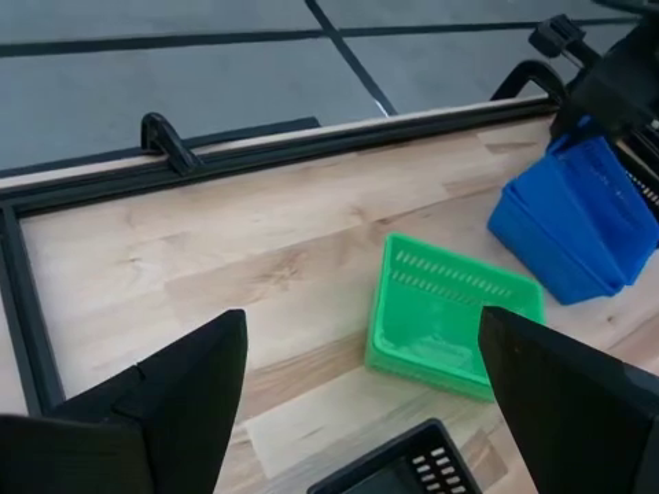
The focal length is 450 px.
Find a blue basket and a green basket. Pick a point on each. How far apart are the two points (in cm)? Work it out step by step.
Blue basket: pixel (573, 221), depth ≈ 43.6 cm
Green basket: pixel (438, 286), depth ≈ 42.3 cm
Offset in the image plane ≈ 15.0 cm
Depth offset = 43.6 − 42.3 = 1.3 cm
Total distance = √(offset in the image plane² + depth offset²) = √(15.0² + 1.3²) = 15.1 cm
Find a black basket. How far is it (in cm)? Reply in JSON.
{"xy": [415, 465], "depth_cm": 33.9}
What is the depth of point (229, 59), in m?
1.779
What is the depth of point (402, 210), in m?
0.496
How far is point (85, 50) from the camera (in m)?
1.569
